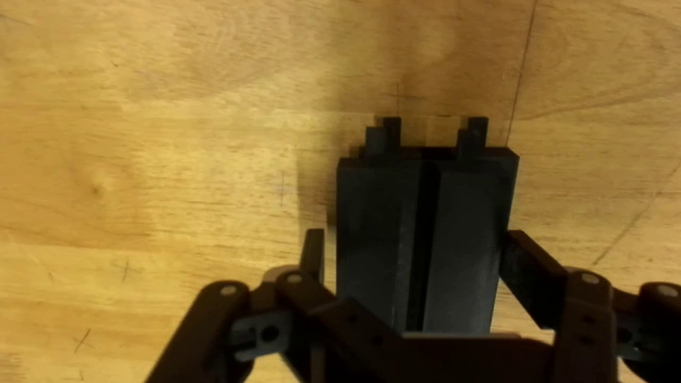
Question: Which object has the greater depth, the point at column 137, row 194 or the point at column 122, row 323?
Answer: the point at column 122, row 323

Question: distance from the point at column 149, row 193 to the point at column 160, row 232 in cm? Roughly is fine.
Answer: about 2 centimeters

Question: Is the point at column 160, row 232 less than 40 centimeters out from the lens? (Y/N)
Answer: Y

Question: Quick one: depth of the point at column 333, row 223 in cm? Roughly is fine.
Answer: about 19 centimeters

